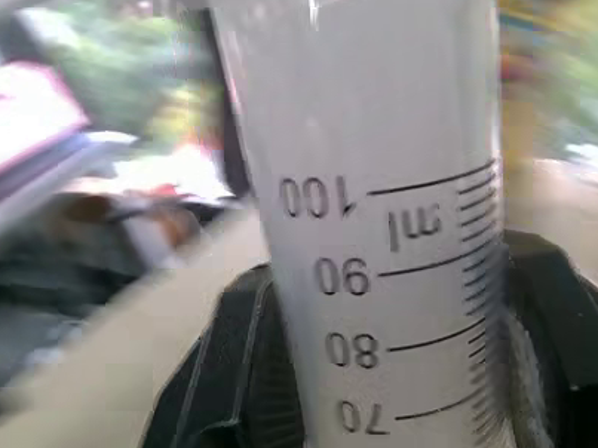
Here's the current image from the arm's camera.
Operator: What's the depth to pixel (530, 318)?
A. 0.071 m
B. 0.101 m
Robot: A
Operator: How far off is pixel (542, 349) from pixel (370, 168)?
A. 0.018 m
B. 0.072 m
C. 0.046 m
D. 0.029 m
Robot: D
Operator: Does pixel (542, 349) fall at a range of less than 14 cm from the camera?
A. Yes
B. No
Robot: A
